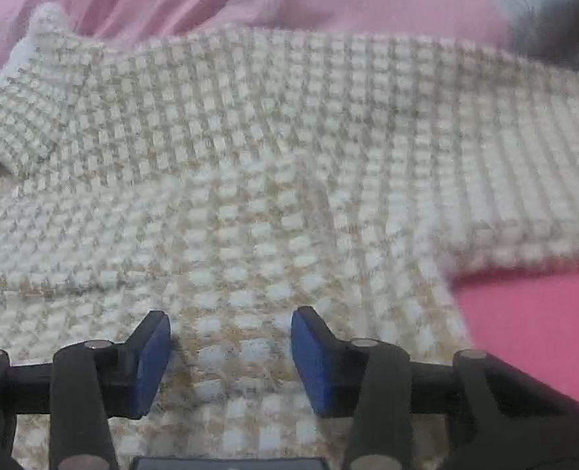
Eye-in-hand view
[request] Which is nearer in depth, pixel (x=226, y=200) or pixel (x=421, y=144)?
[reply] pixel (x=226, y=200)
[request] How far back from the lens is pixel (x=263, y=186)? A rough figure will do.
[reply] around 21 centimeters
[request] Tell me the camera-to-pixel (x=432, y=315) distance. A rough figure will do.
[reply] around 15 centimeters
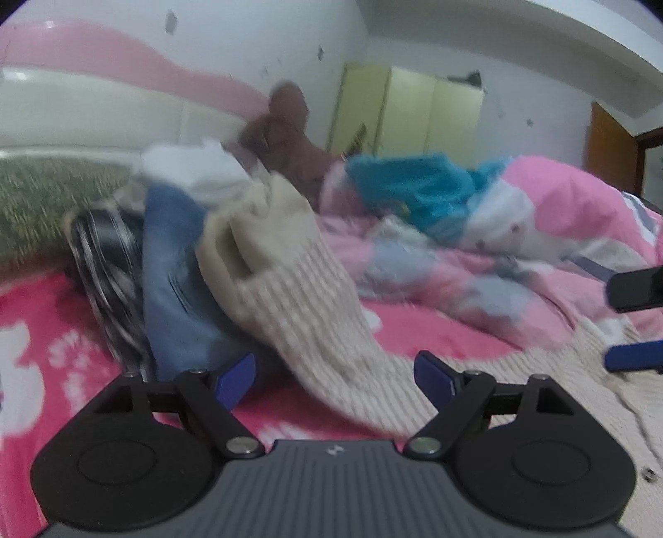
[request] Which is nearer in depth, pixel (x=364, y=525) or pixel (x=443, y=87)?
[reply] pixel (x=364, y=525)
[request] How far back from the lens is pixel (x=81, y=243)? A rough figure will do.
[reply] around 28 centimeters
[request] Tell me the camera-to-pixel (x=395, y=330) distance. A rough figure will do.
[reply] around 51 centimeters
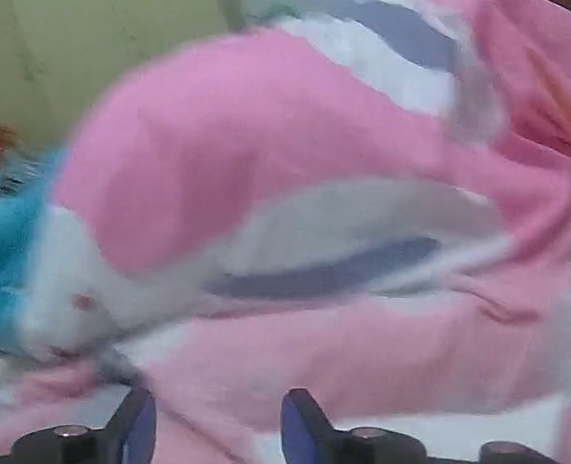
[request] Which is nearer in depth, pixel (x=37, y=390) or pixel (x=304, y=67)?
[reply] pixel (x=304, y=67)
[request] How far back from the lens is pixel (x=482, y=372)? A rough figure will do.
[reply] around 44 centimeters
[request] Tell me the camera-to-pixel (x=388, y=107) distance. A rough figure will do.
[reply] around 54 centimeters
